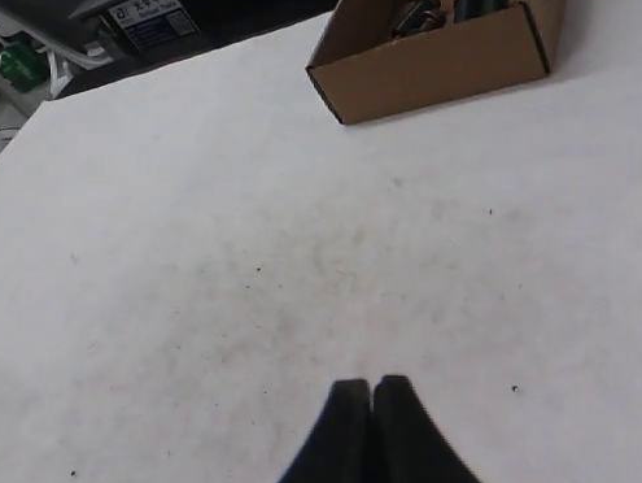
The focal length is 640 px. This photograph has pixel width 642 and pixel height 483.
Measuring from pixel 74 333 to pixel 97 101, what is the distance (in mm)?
406

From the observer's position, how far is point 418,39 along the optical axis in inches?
14.03

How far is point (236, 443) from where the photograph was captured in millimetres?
287

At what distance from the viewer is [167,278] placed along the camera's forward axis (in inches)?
16.19

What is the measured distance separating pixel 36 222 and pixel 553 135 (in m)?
0.465

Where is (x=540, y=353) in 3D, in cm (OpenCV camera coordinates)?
(8.3, 4.2, 23.7)

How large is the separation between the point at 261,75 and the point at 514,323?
38.0 centimetres

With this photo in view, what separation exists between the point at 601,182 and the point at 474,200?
0.060 meters

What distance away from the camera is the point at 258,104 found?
20.63 inches

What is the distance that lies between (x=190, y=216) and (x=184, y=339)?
0.120 meters

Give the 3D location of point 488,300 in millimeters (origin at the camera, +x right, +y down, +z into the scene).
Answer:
(71, 25, 266)

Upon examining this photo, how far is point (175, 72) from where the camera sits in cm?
68.8

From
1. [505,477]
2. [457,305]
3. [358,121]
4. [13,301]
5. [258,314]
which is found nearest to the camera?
[505,477]

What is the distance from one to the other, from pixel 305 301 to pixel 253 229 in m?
0.089

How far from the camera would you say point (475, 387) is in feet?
0.794

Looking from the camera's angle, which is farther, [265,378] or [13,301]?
[13,301]

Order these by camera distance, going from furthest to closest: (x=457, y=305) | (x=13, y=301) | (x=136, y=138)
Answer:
(x=136, y=138) > (x=13, y=301) > (x=457, y=305)

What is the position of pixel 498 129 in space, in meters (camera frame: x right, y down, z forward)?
(0.097, -0.061, 0.339)

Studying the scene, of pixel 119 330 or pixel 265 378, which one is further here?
pixel 119 330

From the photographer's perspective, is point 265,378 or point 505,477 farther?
point 265,378

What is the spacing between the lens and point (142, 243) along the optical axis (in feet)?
1.517

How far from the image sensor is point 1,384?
0.427 m

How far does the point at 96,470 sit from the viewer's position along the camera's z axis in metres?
0.324
